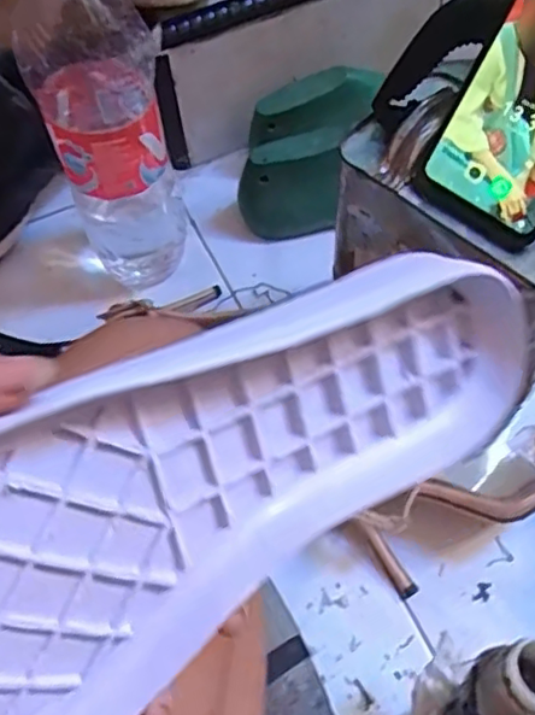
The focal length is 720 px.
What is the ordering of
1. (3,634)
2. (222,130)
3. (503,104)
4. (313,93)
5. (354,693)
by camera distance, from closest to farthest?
(3,634) < (503,104) < (354,693) < (313,93) < (222,130)

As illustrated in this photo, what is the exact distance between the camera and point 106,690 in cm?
22.1

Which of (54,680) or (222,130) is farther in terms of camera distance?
(222,130)

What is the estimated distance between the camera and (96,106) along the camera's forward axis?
0.545 meters

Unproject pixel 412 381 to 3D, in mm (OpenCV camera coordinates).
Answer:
(54, 8, 263)

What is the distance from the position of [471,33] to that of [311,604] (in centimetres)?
39.1

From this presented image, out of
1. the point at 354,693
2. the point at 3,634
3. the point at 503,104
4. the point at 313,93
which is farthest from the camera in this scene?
the point at 313,93

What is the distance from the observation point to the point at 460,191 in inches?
15.37

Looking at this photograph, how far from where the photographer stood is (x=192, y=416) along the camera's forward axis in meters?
0.218

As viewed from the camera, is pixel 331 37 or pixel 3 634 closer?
pixel 3 634

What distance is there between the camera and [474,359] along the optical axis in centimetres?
27.4

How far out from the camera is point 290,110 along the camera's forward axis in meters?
0.647

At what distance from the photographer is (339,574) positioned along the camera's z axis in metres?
0.533

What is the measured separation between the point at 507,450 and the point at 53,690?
44.7cm

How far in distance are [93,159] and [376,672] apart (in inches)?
15.91

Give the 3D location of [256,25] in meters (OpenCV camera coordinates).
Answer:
(-0.010, -0.301, 0.620)

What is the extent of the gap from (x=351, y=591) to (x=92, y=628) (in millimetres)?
342

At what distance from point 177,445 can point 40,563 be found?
47 mm

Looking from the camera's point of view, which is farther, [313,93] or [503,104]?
[313,93]

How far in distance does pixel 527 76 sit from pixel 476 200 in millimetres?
70

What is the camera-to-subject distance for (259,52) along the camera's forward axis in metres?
0.648

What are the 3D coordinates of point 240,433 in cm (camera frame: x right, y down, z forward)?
(-0.8, 2.3, 23.0)

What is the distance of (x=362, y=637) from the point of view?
51.7 centimetres
